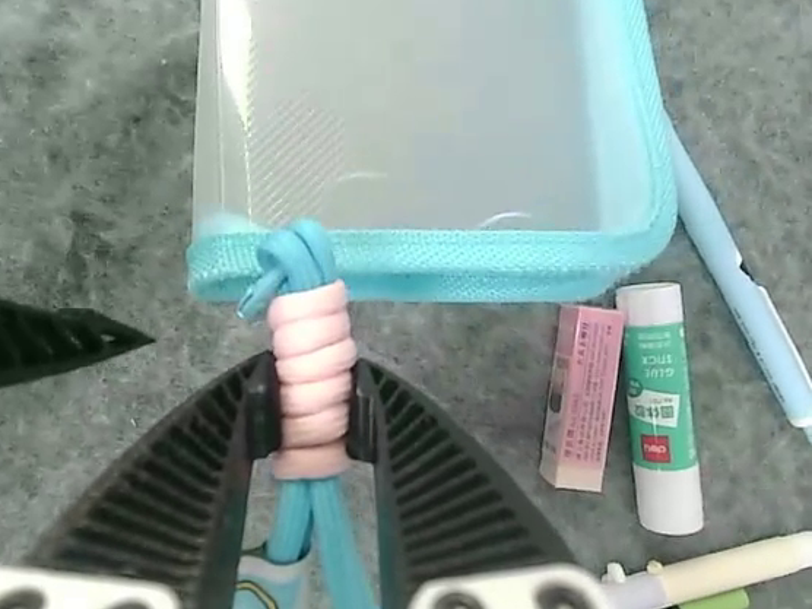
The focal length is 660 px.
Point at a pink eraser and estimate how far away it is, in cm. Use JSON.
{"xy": [581, 396], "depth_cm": 21.1}
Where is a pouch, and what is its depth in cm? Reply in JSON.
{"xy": [418, 85], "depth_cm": 21.7}
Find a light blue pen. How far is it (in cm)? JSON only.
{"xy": [741, 288], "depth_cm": 22.3}
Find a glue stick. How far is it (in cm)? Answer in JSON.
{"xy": [660, 405], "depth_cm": 21.3}
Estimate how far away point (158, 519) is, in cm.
8.6
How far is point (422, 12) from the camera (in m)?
0.218
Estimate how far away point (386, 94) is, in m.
0.212
